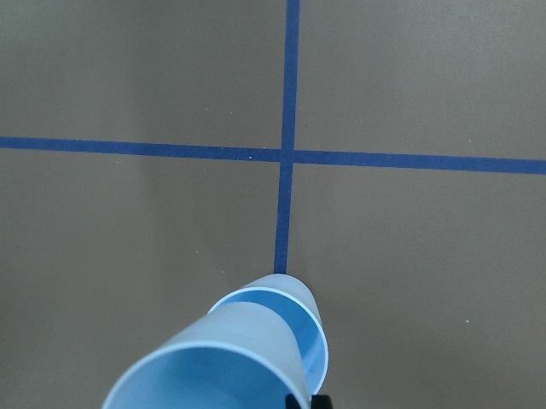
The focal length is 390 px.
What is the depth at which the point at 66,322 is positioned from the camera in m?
0.34

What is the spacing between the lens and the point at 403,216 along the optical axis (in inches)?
11.44

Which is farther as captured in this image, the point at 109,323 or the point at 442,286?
the point at 109,323

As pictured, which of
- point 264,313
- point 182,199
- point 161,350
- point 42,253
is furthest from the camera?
point 42,253

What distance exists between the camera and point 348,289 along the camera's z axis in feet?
0.98

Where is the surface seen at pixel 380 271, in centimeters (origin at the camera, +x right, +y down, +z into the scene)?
(8.1, 5.1, 29.5)

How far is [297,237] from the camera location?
30.4 centimetres

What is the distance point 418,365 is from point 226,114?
0.24 metres

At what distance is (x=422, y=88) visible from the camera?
0.933 feet

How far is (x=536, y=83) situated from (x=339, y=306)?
0.693 feet

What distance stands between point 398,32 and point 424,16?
0.81 inches

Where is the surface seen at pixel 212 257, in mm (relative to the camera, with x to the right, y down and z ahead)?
(-49, 44, 316)

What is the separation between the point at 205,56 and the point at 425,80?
0.17 metres

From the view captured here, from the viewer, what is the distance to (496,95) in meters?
0.28

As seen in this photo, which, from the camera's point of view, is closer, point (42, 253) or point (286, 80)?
point (286, 80)

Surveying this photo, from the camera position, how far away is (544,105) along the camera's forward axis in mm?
272

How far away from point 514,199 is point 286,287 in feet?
0.57

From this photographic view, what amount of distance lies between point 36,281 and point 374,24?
350mm

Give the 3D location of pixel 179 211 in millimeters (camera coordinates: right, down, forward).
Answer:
(-76, 7, 319)

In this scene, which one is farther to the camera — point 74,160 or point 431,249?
point 74,160

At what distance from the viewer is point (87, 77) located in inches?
12.90

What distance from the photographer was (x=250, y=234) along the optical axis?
0.31 meters

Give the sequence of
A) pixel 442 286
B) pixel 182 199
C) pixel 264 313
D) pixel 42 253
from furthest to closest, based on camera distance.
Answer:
pixel 42 253
pixel 182 199
pixel 442 286
pixel 264 313
